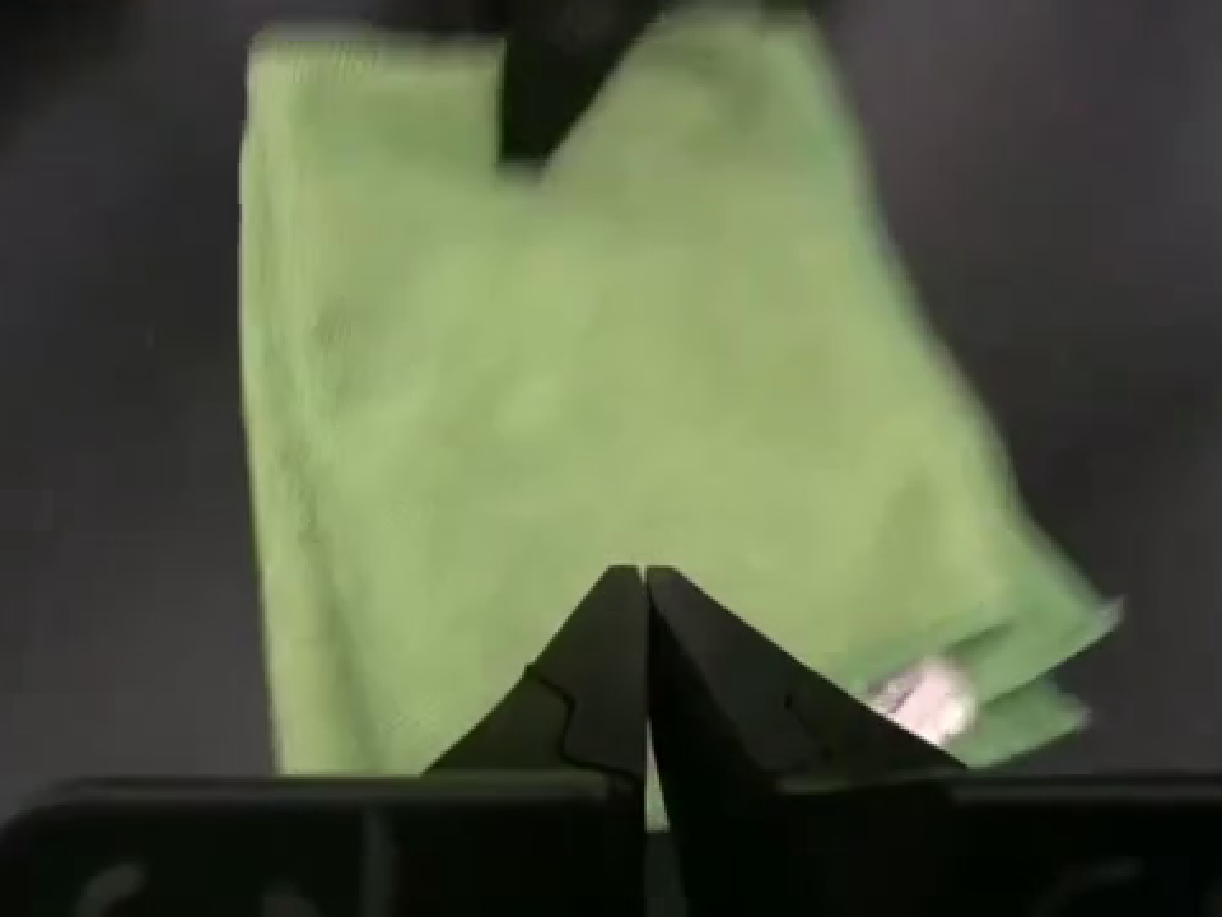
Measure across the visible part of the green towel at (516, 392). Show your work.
Actual size ≈ 17.5 cm
Edges: (246, 397), (961, 385)
Apparent size = √((961 - 246)² + (397 - 385)²) = 715 px
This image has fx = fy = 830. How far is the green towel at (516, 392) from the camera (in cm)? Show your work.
Depth = focal length × actual size / apparent size = 830 × 17.5 / 715 = 20.3 cm
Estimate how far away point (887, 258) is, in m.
0.23
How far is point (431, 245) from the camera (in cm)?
20.2
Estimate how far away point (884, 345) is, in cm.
20.5
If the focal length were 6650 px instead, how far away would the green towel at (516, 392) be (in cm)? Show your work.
Depth = focal length × actual size / apparent size = 6650 × 17.5 / 715 = 162.8 cm
